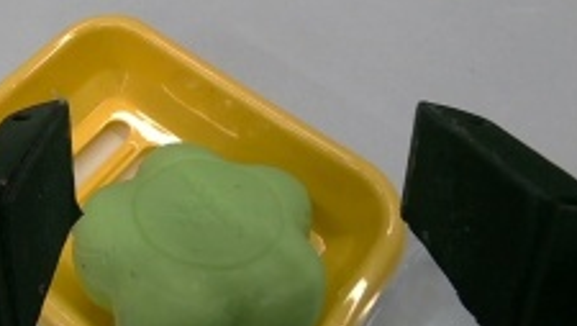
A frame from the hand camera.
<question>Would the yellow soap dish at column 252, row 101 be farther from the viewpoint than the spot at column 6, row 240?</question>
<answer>Yes.</answer>
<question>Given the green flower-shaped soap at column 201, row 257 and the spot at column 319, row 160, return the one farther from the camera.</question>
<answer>The spot at column 319, row 160.</answer>
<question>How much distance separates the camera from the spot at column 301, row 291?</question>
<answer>Roughly 142 millimetres.</answer>
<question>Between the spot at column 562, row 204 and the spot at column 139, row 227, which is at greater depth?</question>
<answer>The spot at column 139, row 227.</answer>
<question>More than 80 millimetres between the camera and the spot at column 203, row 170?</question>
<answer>Yes.</answer>
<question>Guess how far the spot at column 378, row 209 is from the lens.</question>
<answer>Roughly 166 millimetres.</answer>
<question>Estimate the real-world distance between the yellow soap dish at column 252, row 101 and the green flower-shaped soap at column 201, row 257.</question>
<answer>Roughly 57 millimetres.</answer>
